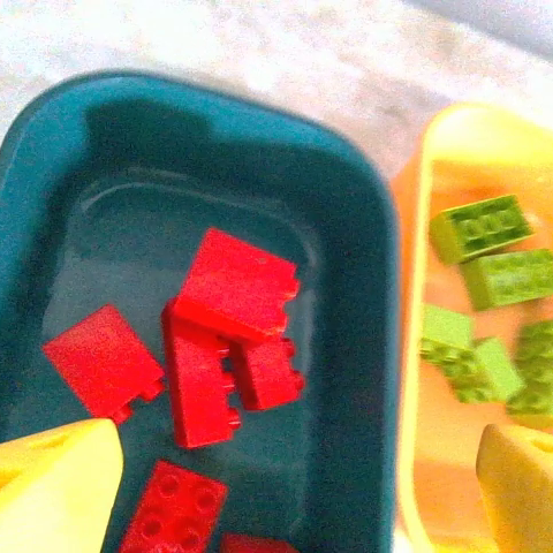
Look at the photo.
Panning which way, right or left, would be a mistake if you want the orange tray located at column 478, row 152 centred in the shot? Left
If the centre marker had to be moved to sit on the orange tray located at column 478, row 152, should the marker go right or left? Right
